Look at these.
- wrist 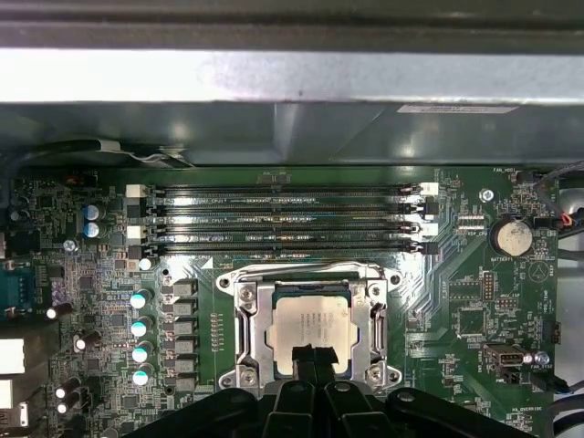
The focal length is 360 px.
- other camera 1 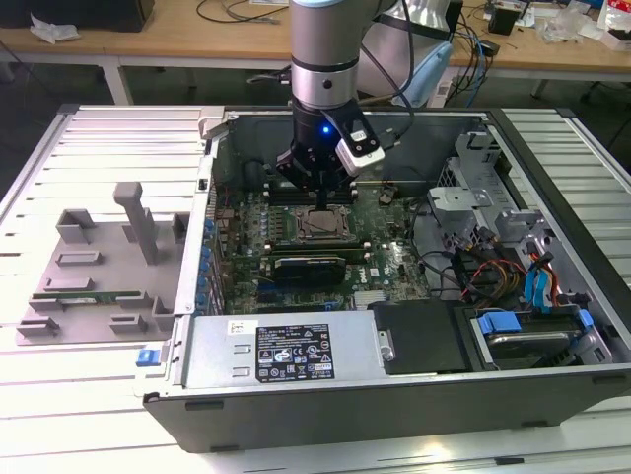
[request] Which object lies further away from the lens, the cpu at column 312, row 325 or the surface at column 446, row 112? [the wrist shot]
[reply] Between the cpu at column 312, row 325 and the surface at column 446, row 112, the more distant from the lens is the cpu at column 312, row 325.
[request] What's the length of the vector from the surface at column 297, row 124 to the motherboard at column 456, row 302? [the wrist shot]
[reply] From the surface at column 297, row 124 to the motherboard at column 456, row 302 it is 153 millimeters.
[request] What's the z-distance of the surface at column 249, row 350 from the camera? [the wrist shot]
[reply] The camera is separated from the surface at column 249, row 350 by 199 millimeters.
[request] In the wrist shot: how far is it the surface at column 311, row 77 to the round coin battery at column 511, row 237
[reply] Taking depth into account, the surface at column 311, row 77 and the round coin battery at column 511, row 237 are 197 millimeters apart.
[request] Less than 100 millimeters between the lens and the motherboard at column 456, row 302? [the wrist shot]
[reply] no
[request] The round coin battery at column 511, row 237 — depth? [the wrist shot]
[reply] The round coin battery at column 511, row 237 lies at roughly 201 millimeters from the camera.
